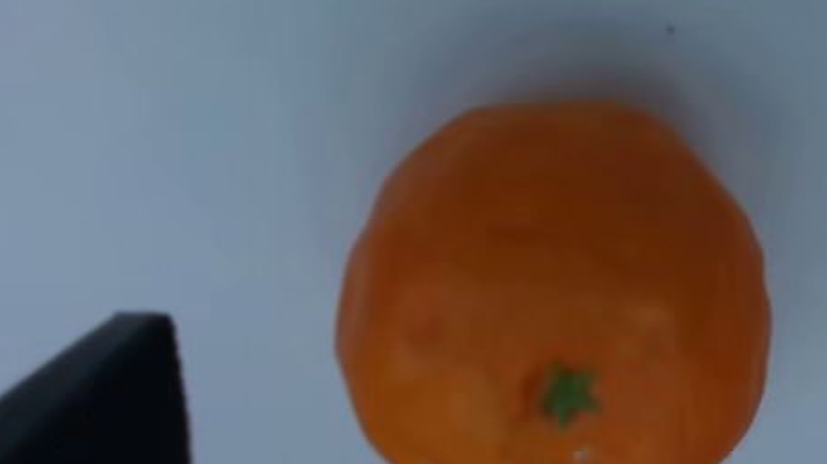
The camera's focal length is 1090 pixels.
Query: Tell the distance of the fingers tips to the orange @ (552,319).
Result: Estimated at 4.1 centimetres.
